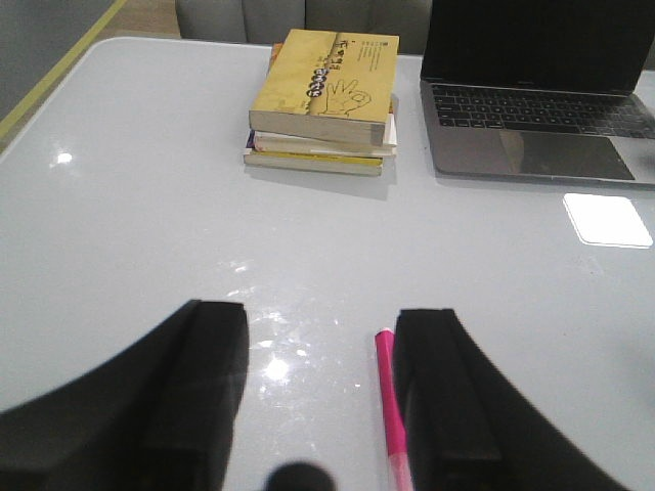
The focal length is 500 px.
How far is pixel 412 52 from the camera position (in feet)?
3.124

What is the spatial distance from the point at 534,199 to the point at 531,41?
25.9 centimetres

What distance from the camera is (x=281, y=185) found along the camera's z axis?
1.766 ft

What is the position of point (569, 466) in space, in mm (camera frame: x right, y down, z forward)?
(33, 33, 68)

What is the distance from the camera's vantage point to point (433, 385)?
8.7 centimetres

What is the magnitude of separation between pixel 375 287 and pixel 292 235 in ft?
0.321

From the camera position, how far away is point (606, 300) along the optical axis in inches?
17.50

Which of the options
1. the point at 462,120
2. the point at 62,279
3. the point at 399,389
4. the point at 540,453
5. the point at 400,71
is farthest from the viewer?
the point at 400,71

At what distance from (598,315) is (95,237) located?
1.484 feet

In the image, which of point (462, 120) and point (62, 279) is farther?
point (462, 120)

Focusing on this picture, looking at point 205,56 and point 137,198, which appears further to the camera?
point 205,56

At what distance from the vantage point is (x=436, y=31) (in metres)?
0.667

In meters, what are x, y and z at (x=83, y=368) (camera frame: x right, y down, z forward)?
(-0.181, 0.108, 0.373)

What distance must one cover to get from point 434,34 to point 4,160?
1.758 feet

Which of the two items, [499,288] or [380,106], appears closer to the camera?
[499,288]

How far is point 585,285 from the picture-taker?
456 millimetres

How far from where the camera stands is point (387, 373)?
1.213 feet

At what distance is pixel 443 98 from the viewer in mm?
669

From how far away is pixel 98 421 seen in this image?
6.8 cm

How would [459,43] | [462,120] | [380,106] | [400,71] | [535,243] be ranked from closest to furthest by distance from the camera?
[535,243] → [380,106] → [462,120] → [459,43] → [400,71]

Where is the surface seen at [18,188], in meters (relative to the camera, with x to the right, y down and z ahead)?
(-0.313, -0.035, 0.512)

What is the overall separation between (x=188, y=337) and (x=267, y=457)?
0.882 feet

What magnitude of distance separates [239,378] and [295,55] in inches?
22.41
